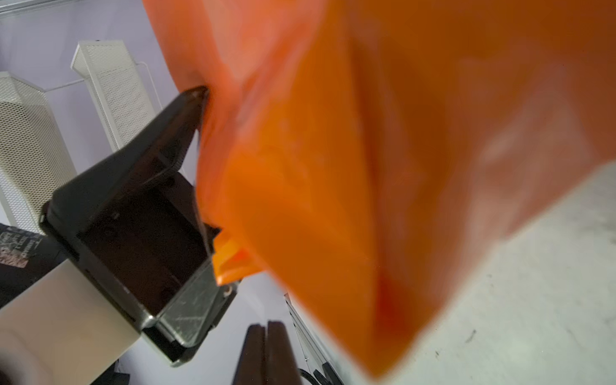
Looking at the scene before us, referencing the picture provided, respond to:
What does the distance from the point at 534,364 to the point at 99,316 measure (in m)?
0.180

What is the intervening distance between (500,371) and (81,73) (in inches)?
24.67

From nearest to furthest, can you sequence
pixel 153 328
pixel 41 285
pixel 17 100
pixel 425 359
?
pixel 41 285, pixel 153 328, pixel 425 359, pixel 17 100

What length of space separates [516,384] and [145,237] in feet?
0.579

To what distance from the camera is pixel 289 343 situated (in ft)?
0.280

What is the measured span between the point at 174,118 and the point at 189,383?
26.58 inches

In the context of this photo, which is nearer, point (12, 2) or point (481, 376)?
point (481, 376)

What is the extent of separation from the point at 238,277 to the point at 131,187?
0.081 meters

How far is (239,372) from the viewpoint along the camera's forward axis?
73 millimetres

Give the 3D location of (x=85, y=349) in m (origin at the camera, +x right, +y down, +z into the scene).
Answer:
(-0.092, 0.061, 0.108)

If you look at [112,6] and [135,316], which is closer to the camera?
[135,316]

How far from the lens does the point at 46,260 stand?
0.161m

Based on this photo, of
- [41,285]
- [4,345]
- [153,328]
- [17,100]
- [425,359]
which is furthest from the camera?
[17,100]

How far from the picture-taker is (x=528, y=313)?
0.386 ft

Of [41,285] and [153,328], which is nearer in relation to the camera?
[41,285]

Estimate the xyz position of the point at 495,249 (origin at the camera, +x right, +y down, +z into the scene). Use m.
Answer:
(0.068, 0.019, 0.118)

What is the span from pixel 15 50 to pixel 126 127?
30.5 cm

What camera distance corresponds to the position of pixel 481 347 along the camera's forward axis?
14.6 cm

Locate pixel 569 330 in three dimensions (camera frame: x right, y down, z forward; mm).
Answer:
(81, 40, 107)

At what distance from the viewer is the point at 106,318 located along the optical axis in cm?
12.5

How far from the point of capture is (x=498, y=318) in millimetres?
130

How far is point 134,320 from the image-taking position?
0.432 feet

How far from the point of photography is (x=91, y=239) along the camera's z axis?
0.119 metres
